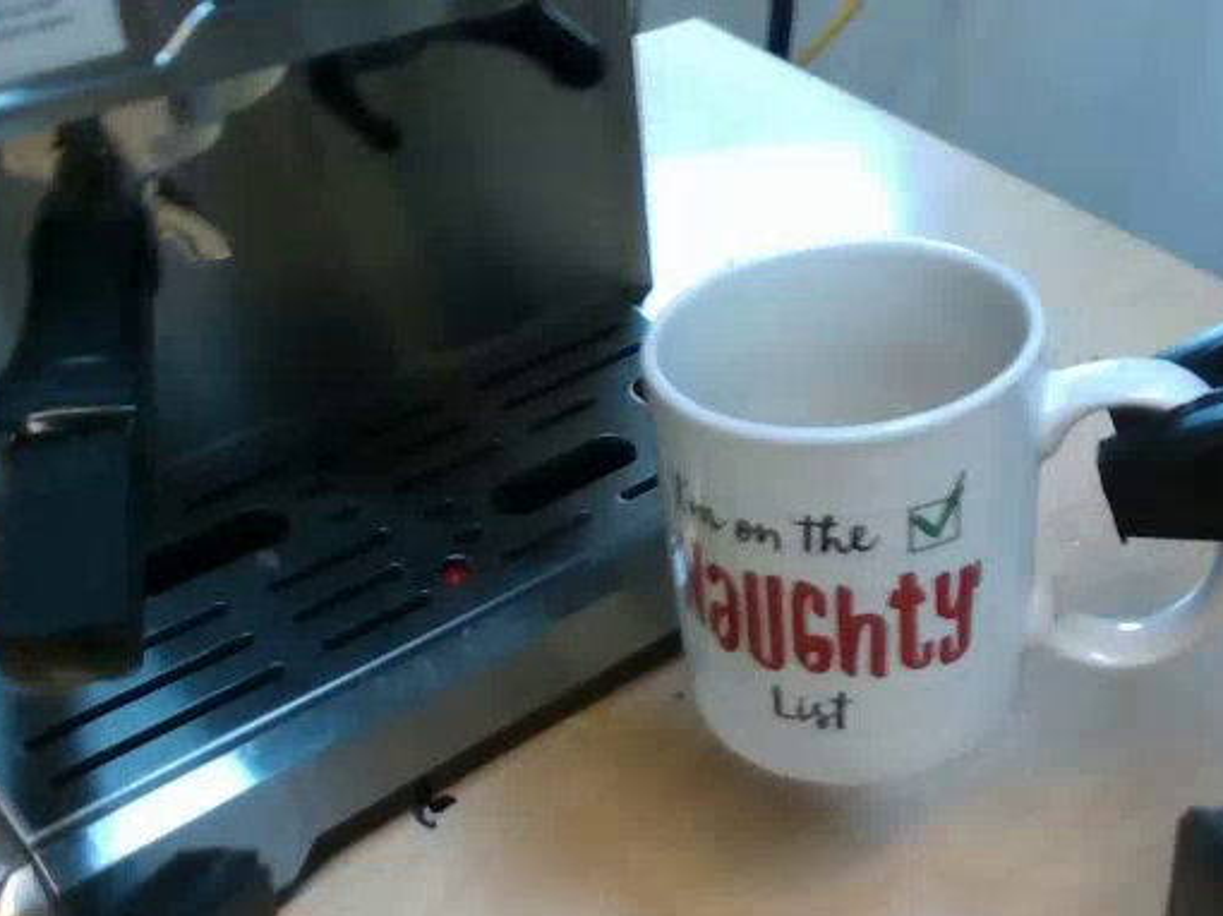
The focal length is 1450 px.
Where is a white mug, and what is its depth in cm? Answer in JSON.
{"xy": [900, 466], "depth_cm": 26.5}
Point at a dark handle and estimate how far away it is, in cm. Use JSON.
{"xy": [73, 384], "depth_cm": 25.5}
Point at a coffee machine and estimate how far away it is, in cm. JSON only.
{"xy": [276, 509], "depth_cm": 45.0}
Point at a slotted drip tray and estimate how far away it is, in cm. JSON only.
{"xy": [308, 564], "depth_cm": 43.3}
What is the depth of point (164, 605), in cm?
41.6
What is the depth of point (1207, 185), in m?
1.35
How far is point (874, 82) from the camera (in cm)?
160.2
